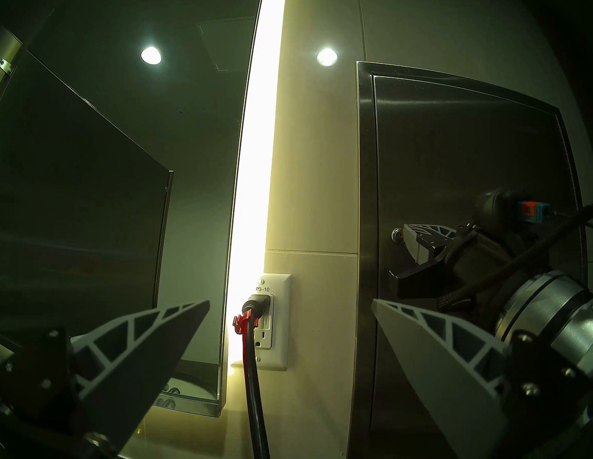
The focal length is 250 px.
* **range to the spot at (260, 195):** 33.7 cm
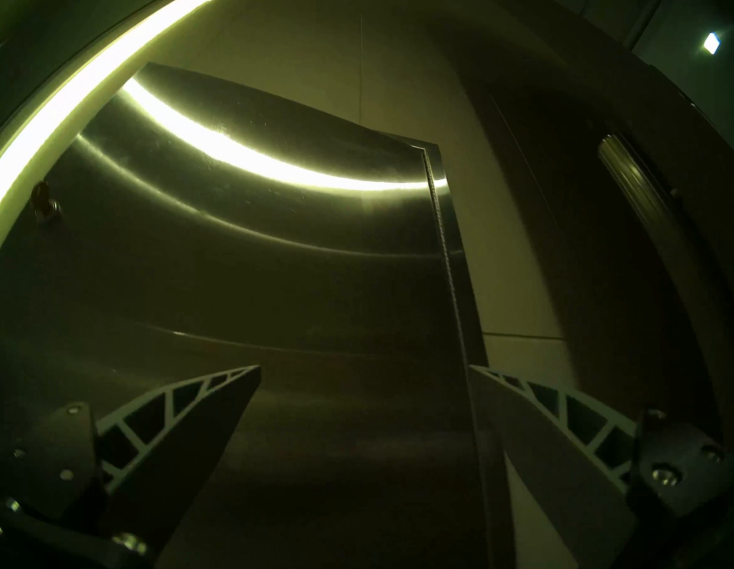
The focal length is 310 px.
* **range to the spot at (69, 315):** 16.5 cm
